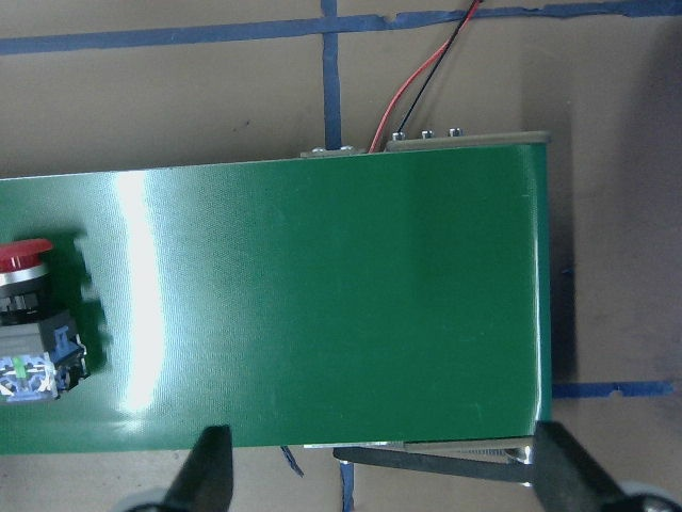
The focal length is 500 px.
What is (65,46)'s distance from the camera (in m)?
0.319

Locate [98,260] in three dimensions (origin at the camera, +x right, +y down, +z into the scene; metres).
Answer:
(-0.129, 0.002, 0.260)

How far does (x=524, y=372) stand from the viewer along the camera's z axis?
255 mm

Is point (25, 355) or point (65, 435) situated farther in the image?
point (65, 435)

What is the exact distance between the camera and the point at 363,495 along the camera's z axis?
34.2 cm

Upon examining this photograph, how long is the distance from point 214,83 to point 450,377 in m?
0.229

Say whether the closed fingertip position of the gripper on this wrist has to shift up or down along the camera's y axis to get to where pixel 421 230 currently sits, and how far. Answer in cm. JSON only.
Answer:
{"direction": "up", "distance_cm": 7.0}

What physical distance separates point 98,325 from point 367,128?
0.194 metres

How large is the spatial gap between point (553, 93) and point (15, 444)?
14.72 inches

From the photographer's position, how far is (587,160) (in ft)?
1.019

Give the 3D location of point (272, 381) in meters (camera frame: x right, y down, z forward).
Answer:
(-0.037, 0.066, 0.262)

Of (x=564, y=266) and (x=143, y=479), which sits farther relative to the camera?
(x=143, y=479)

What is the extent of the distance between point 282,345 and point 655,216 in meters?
0.246

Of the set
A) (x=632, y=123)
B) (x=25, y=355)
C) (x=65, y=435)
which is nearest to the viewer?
(x=25, y=355)

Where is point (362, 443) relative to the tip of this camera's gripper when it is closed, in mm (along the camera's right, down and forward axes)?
(-1, 42, 103)

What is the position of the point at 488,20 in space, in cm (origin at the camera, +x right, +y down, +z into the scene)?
(9.0, -14.5, 30.5)

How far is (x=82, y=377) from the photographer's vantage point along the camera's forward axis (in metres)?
0.265

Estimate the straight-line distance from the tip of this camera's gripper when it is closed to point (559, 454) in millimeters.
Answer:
56

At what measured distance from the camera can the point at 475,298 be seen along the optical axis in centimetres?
25.4

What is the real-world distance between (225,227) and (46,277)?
98 millimetres

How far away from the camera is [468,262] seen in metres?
0.252

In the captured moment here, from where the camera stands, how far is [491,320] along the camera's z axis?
254 mm

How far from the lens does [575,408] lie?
0.328 meters

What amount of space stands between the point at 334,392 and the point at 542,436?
13.9 cm

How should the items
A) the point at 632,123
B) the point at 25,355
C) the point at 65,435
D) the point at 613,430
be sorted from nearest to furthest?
the point at 25,355 → the point at 65,435 → the point at 632,123 → the point at 613,430

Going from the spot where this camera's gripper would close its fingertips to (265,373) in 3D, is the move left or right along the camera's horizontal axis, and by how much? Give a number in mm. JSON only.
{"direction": "left", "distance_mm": 53}
